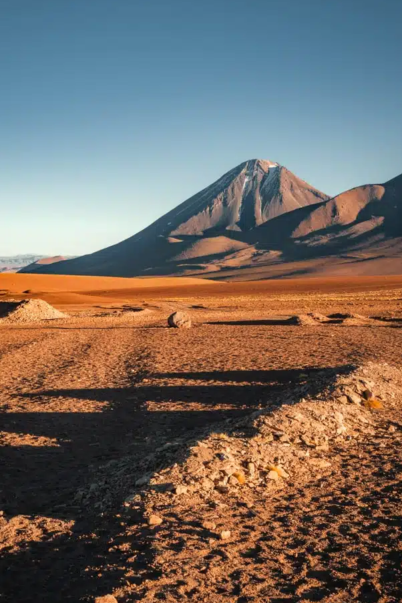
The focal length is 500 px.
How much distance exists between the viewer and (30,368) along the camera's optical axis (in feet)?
53.4

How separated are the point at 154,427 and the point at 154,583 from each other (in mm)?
5352

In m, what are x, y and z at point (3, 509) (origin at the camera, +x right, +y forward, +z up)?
(-2.59, 6.44, -2.72)

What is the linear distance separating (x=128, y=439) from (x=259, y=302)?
4310cm

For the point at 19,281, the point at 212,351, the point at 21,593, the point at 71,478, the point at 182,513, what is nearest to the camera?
the point at 21,593

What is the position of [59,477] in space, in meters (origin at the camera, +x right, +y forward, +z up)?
(-2.14, 7.51, -2.68)

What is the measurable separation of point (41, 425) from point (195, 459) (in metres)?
4.28

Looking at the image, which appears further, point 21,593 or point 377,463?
point 377,463

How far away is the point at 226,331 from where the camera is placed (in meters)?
25.6

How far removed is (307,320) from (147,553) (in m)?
23.1

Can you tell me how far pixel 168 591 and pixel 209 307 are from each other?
40.9 m

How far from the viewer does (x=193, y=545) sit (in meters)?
5.29

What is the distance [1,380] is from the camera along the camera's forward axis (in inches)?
563

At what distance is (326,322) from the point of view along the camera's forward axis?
28027mm

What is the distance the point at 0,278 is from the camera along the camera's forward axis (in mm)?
73771

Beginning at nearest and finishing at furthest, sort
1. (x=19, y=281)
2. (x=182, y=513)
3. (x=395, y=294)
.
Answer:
(x=182, y=513)
(x=395, y=294)
(x=19, y=281)

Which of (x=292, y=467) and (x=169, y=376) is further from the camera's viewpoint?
(x=169, y=376)

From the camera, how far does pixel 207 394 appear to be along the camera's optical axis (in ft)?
41.2

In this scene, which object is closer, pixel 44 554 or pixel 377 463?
pixel 44 554

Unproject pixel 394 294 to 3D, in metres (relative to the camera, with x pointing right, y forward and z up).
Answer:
(22.35, 58.15, 0.69)

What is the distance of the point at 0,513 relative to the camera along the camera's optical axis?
247 inches

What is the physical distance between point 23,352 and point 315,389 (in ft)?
41.7

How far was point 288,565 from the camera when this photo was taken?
4.92 metres
